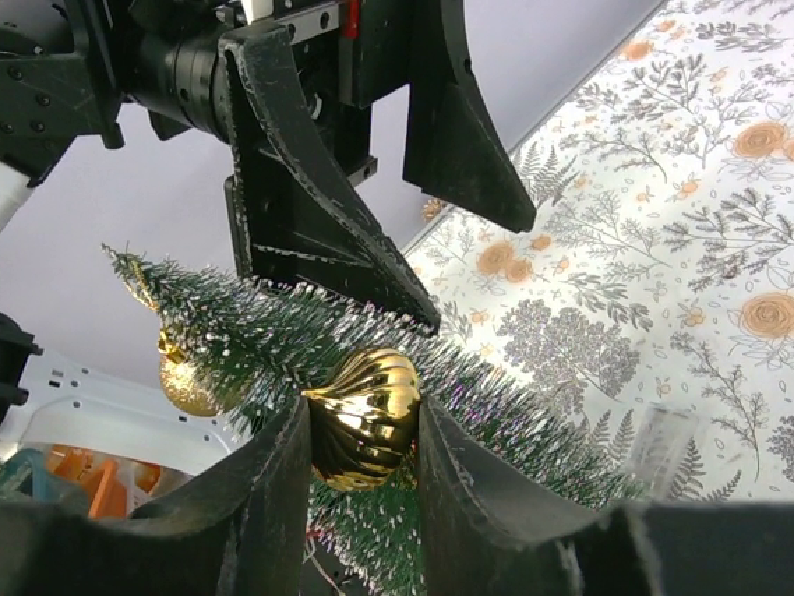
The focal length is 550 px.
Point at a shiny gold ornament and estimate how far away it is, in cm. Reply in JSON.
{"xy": [366, 411], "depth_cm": 13.3}
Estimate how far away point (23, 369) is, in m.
0.412
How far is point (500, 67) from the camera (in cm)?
71.4
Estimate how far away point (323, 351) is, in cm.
18.7
